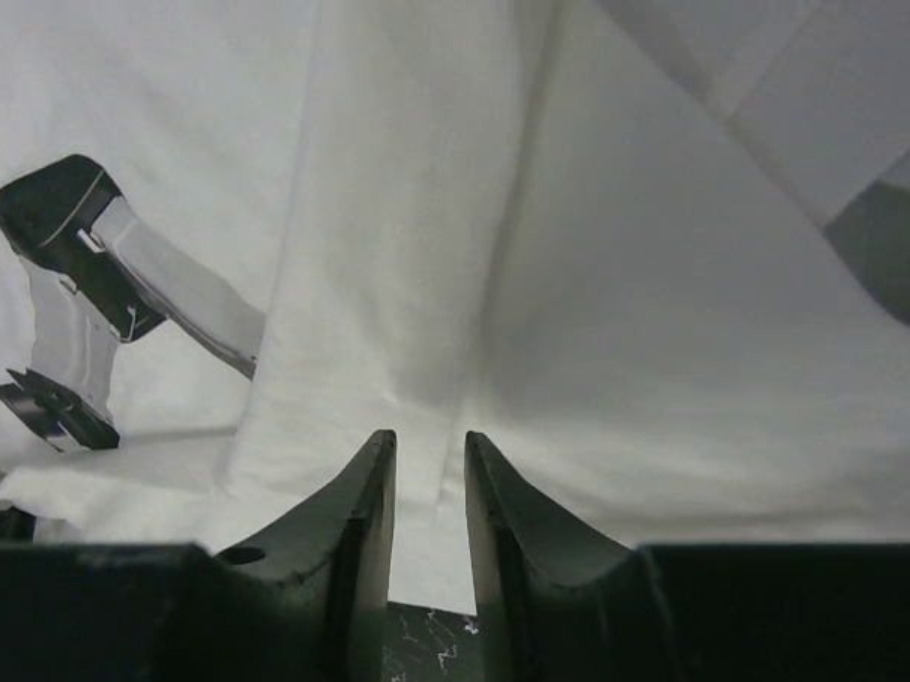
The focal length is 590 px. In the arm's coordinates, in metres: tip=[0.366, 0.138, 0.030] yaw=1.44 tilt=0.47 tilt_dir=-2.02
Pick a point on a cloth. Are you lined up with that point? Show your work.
Cloth: at (494, 224)
Going straight down, the gripper lands at: (452, 405)
Offset right in the picture ≈ 0.009 m
Offset up in the picture ≈ 0.056 m
Picture right, in the arm's axes = (cos(yaw), sin(yaw)) = (cos(1.44), sin(1.44)) = (0.130, 0.991)
Picture up, in the arm's axes = (-sin(yaw), cos(yaw)) = (-0.991, 0.130)
Move = offset right * picture right + offset up * picture up = 0.009 * (0.130, 0.991) + 0.056 * (-0.991, 0.130) = (-0.054, 0.016) m
New position = tip + move = (0.366, 0.138) + (-0.054, 0.016) = (0.312, 0.154) m
Length of the move = sqrt((-0.054)^2 + 0.016^2) = 0.056 m
Lined up (within 0.02 m)? 0.056 >= 0.02, so no
